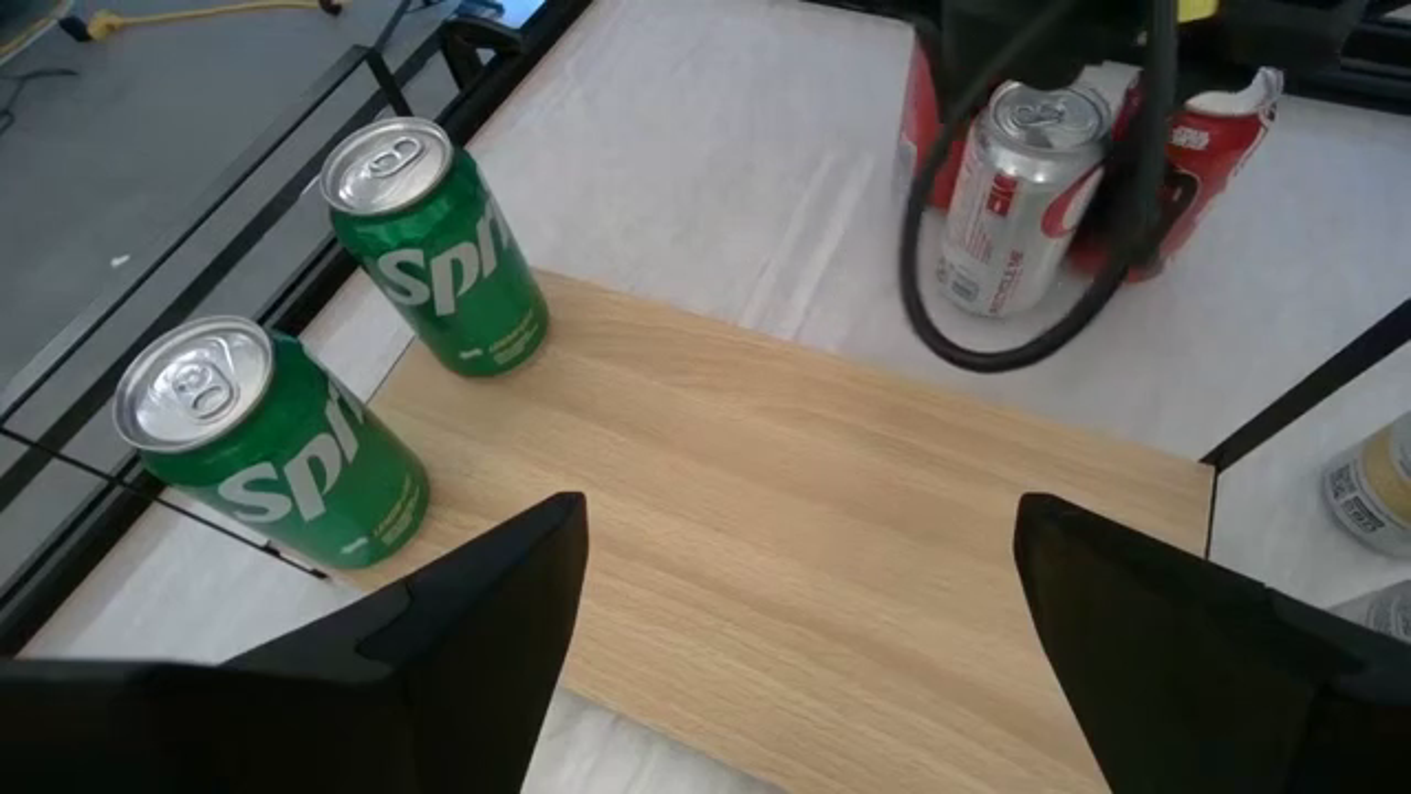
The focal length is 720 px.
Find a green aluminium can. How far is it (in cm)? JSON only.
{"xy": [248, 428], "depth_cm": 24.0}
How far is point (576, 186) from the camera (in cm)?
52.7
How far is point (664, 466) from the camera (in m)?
0.348
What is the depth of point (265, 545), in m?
0.398
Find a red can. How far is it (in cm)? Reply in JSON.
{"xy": [1222, 122], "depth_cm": 33.3}
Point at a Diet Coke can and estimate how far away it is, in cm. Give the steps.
Pixel: (1030, 164)
Edges: (957, 181), (1083, 212)
Span in the image = sqrt((1083 - 957)^2 + (212 - 181)^2) = 130 px
Real span: about 6.1 cm
Distance = focal length * real span / span in the image = 720 * 6.1 / 130 = 33.8 cm
